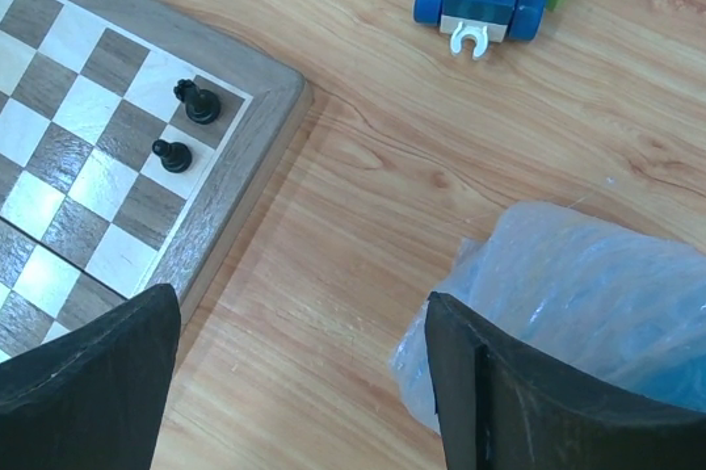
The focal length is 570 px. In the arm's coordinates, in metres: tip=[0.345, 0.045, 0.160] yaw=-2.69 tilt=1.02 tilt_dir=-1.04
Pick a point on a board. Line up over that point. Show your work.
Board: at (32, 117)
Where the gripper would land: (351, 307)
Gap right in the image ≈ -0.171 m
Gap up in the image ≈ 0.104 m
Image right, in the arm's axes = (cos(yaw), sin(yaw)) = (cos(-2.69), sin(-2.69)) = (-0.900, -0.436)
Image up, in the arm's axes = (-sin(yaw), cos(yaw)) = (0.436, -0.900)
Move = gap right × image right + gap up × image up = -0.171 × (-0.900, -0.436) + 0.104 × (0.436, -0.900) = (0.199, -0.019) m
New position = tip + move = (0.345, 0.045) + (0.199, -0.019) = (0.544, 0.026) m
Distance to move = √(0.199² + (-0.019)²) = 0.200 m
Already lined up (within 0.02 m)? 0.200 ≥ 0.02, so no
